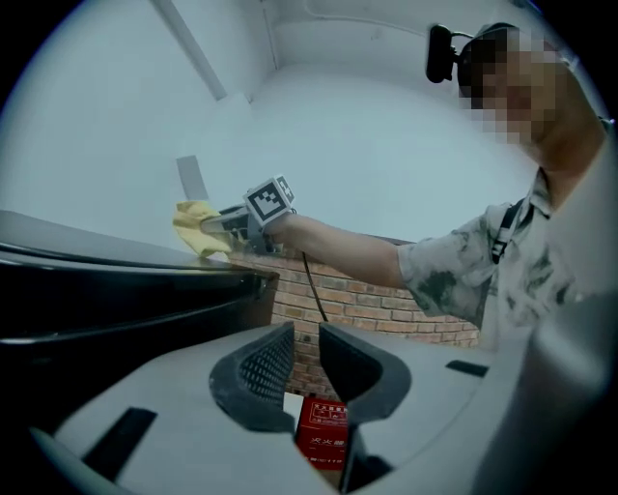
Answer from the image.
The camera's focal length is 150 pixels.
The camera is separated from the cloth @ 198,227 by 0.269m.
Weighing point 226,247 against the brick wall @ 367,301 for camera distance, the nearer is point 226,247.
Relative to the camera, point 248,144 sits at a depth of 0.734m.
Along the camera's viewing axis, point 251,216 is 0.252m out.
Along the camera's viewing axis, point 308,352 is 0.641m out.
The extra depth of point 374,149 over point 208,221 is 0.375m.
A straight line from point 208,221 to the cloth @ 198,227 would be 0.032m long.
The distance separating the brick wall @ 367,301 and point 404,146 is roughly 0.846m.
